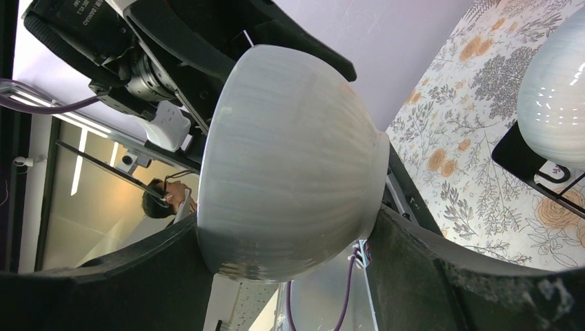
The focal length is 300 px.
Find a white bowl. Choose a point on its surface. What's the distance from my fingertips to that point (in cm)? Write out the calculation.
Where the fingertips would meet: at (293, 205), depth ~ 14.9 cm
White bowl: at (295, 156), depth ~ 10.3 cm
Ahead = object depth - fingertip depth = 10.3 - 14.9 = -4.6 cm
Right of the fingertips ~ 0.1 cm
Down from the fingertips ~ -2.2 cm
Straight-line distance = sqrt(ahead**2 + right**2 + down**2) = sqrt((-4.6)**2 + 0.1**2 + (-2.2)**2) = 5.1 cm
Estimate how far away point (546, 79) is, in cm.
18.5
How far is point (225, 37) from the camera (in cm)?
21.0
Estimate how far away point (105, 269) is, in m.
0.06
